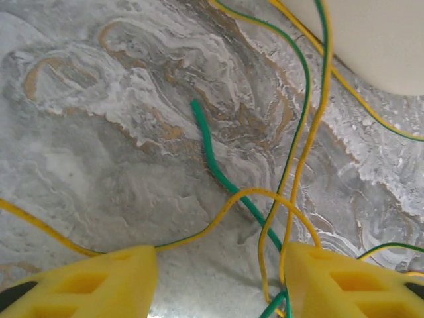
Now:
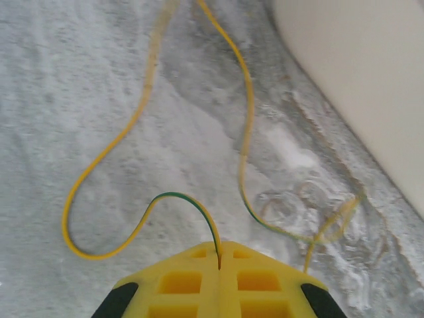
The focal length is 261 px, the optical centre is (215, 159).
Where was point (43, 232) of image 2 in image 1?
out of view
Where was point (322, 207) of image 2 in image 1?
[158, 64]
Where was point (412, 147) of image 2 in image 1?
out of view
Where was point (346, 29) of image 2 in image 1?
out of view
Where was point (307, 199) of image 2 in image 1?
[122, 52]
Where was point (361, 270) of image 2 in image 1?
[253, 154]
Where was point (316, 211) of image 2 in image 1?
[147, 70]
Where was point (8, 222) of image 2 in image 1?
out of view
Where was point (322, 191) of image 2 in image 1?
[152, 35]
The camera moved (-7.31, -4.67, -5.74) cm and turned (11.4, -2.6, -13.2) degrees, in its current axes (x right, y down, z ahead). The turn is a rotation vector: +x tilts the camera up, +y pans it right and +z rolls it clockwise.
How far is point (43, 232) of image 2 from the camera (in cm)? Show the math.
In image 1: out of view, so can't triangulate
Estimated depth ≈ 10.8 cm
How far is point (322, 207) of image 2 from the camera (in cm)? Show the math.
In image 1: (158, 64)
Lens distortion: small
Corrected for the turn = (158, 64) rotated by (-11.4, 2.6, 13.2) degrees = (189, 111)
Shift in x = 189 - 322 = -133 px
Pixels from centre = 189 - 215 = -26 px
Depth = (focal length × move right - pixels from centre × move ahead) / shift = (261 × (-7.31) - (-26) × (-5.74)) / (-133) = (-1907.91 - 149.24) / (-133) = -2057.15 / (-133) = 15.5 cm
